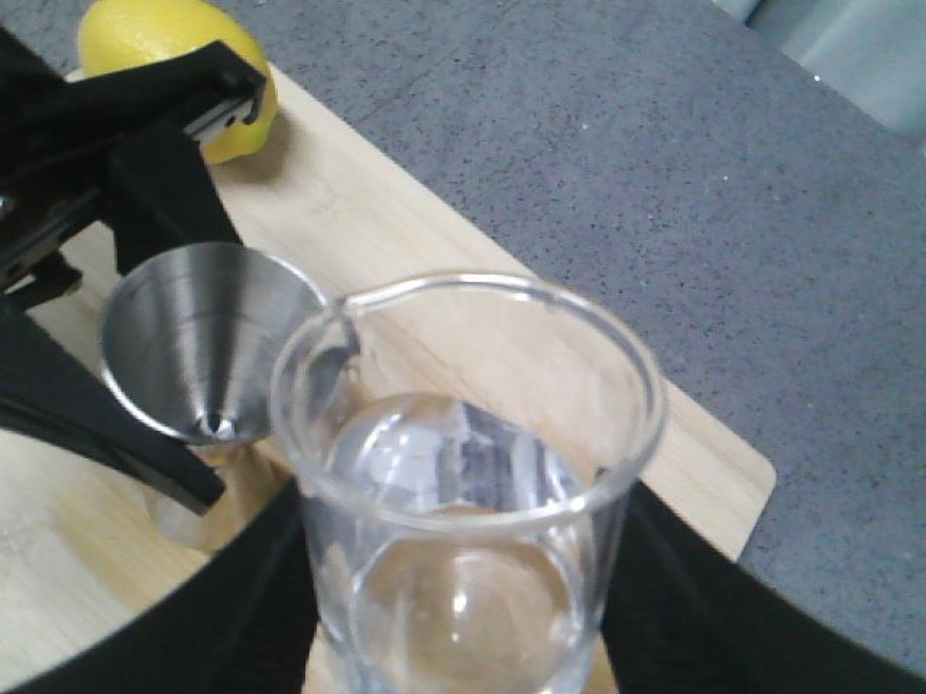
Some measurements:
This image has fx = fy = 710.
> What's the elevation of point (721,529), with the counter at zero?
Approx. 18 mm
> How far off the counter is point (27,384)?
Approx. 146 mm
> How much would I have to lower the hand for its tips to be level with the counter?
Approx. 182 mm
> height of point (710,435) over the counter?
Approx. 18 mm
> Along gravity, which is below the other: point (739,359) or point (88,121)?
Point (739,359)
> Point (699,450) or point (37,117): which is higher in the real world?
Point (37,117)
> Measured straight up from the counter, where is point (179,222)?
Approx. 145 mm
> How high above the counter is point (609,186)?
Approx. 0 mm
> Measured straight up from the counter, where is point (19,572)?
Approx. 16 mm
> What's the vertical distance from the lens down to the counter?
Approx. 297 mm
